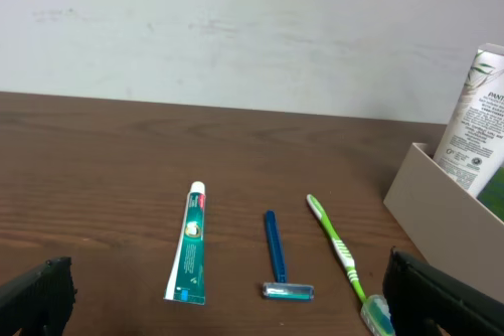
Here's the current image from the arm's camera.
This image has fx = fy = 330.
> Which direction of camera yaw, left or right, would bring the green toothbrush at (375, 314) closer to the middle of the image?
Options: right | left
right
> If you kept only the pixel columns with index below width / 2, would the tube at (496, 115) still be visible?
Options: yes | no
no
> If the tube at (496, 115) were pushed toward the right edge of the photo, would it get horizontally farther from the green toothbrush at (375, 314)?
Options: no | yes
yes
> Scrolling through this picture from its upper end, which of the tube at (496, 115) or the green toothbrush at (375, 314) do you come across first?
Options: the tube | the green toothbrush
the tube
